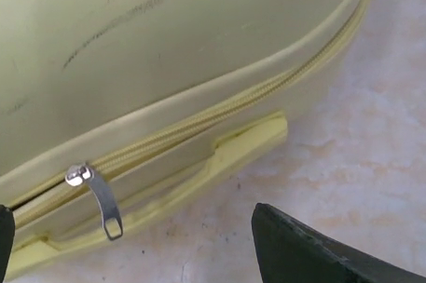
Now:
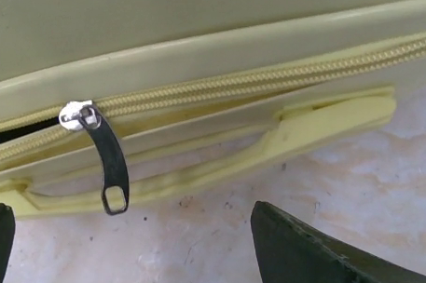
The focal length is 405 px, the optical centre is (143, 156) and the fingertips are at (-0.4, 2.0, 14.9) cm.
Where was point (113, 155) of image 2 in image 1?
[106, 196]
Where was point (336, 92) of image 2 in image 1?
[246, 122]
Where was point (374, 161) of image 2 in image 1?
[302, 167]
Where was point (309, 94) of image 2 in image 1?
[226, 127]
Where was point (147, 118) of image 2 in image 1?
[124, 165]
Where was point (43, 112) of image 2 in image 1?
[53, 179]
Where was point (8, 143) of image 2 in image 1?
[34, 202]
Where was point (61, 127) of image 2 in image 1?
[67, 184]
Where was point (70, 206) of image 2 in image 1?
[82, 243]
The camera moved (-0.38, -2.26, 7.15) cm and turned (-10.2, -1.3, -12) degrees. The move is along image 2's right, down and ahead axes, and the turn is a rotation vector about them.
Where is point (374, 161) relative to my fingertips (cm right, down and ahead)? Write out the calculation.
Same point in image 1: (302, 167)
Lens distortion: small
Corrected for the turn = (302, 167) rotated by (10.2, 1.3, 12) degrees = (315, 129)
Disparity in x = 315 - 374 = -59 px
Pixels from centre = 315 - 143 = 172 px
Depth = (focal length × move right - pixels from centre × move ahead) / disparity = (405 × (-0.38) - 172 × 7.15) / (-59) = (-153.9 - 1229.8) / (-59) = -1383.7 / (-59) = 23.5 cm
Right of the camera ≈ 13.6 cm
Down from the camera ≈ 0.3 cm
From the fingertips = (right, down, depth) - fingertips = (13.6, 0.3, 23.5) - (-0.4, 2.0, 14.9) = (14.0, -1.7, 8.6) cm
Between the fingers? no
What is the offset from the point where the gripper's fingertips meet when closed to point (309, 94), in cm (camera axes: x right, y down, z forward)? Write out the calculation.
Same point in image 1: (226, 127)
Lens distortion: small
Corrected for the turn = (226, 127) rotated by (10.2, 1.3, 12) degrees = (250, 73)
Disparity in x = 250 - 309 = -59 px
Pixels from centre = 250 - 143 = 107 px
Depth = (focal length × move right - pixels from centre × move ahead) / disparity = (405 × (-0.38) - 107 × 7.15) / (-59) = (-153.9 - 765.05) / (-59) = -918.95 / (-59) = 15.6 cm
Right of the camera = (x - centre x) × depth / focal length = (309 - 143) × 15.6 / 405 = 6.4 cm
Down from the camera = (y - centre y) × depth / focal length = (94 - 156) × 15.6 / 405 = -2.4 cm
From the fingertips = (right, down, depth) - fingertips = (6.4, -2.4, 15.6) - (-0.4, 2.0, 14.9) = (6.8, -4.4, 0.7) cm
Between the fingers? no
